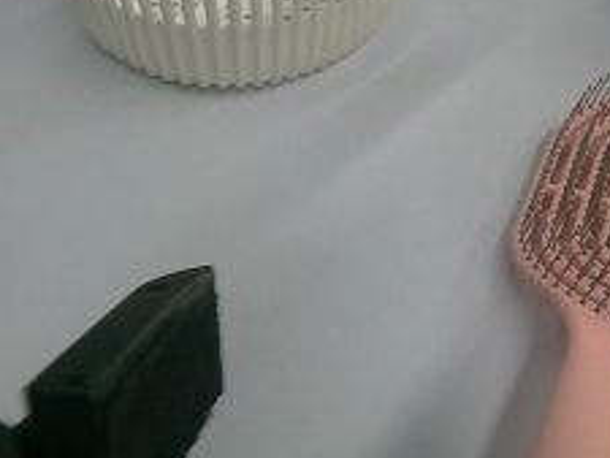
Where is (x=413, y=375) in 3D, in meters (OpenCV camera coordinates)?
(0.034, 0.045, 0.177)

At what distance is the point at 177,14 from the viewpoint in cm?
22.4

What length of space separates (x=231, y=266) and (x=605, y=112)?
164 millimetres

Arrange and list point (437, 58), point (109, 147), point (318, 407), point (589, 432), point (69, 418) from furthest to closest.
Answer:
point (437, 58)
point (109, 147)
point (318, 407)
point (589, 432)
point (69, 418)

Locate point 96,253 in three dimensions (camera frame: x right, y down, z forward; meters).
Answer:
(-0.067, 0.008, 0.206)

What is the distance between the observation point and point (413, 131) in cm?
24.5

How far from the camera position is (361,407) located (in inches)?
6.74

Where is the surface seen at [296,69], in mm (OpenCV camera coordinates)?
(-2, -65, 249)

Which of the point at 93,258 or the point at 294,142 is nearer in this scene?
the point at 93,258

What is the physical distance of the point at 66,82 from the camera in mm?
257

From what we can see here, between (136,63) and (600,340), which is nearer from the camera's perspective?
(600,340)

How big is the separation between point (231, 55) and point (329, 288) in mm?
100

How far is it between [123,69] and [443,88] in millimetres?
137

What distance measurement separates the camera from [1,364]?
0.182 m

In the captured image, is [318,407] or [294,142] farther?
[294,142]

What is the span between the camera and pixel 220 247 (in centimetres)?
20.7

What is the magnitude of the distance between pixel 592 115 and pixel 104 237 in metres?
0.196

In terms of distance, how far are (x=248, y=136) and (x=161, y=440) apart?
0.175 meters

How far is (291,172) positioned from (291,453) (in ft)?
0.351

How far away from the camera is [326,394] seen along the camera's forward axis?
174mm

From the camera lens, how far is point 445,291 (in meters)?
0.196

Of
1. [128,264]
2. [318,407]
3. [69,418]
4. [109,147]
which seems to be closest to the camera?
[69,418]

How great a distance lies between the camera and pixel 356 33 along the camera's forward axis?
0.855 ft
